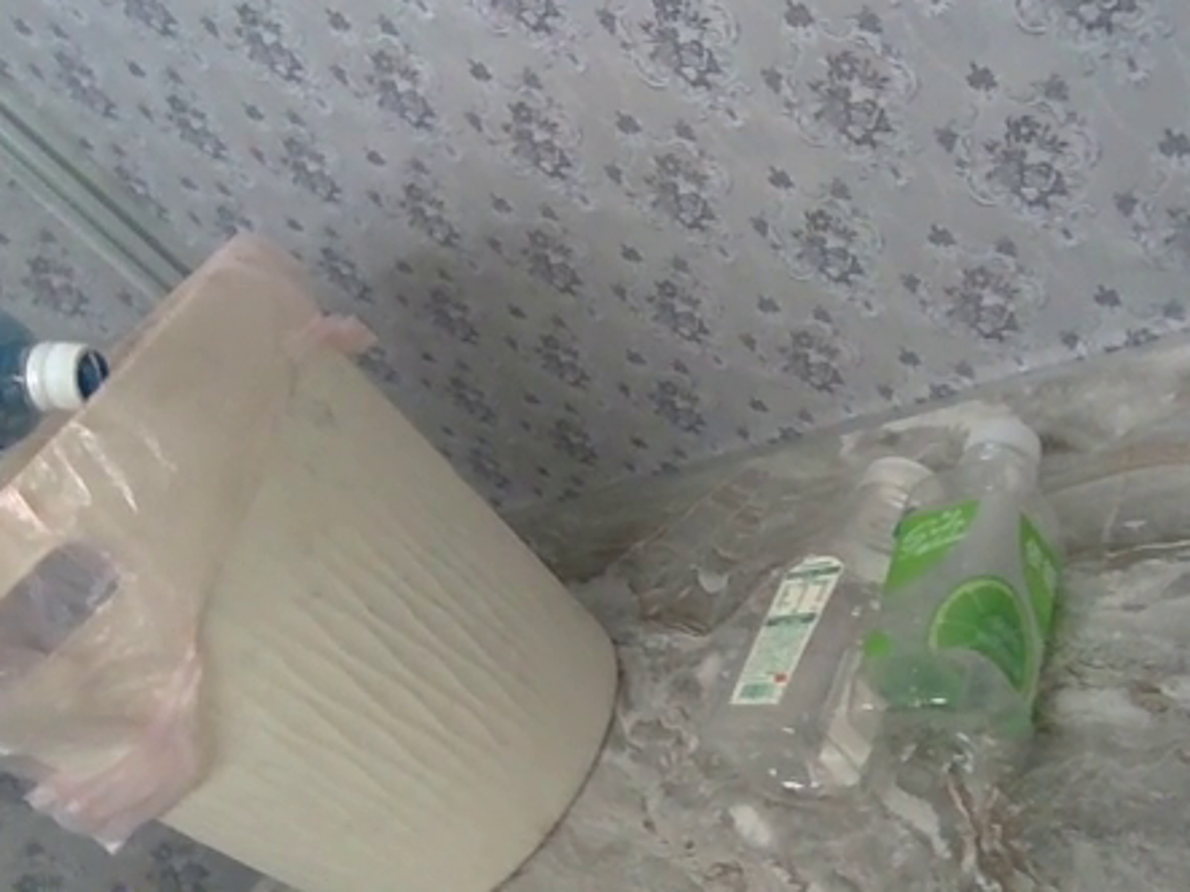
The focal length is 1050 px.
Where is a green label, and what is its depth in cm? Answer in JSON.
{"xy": [928, 530], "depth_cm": 41.8}
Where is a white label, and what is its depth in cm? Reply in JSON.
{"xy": [804, 595], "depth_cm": 44.0}
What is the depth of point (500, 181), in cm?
61.8
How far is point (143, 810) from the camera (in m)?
0.48
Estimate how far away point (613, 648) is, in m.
0.63
